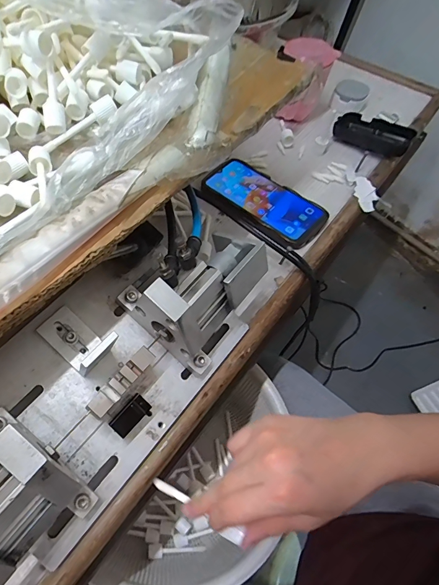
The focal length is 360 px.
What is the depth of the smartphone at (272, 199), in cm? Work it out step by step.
Opposite edges: (210, 173), (317, 235)
Real size across the line of sight: about 17.0 cm
Size in the image = sqrt((317 - 210)^2 + (235 - 173)^2) = 124 px
Depth = focal length * real size / size in the image = 360 * 17.0 / 124 = 49.4 cm
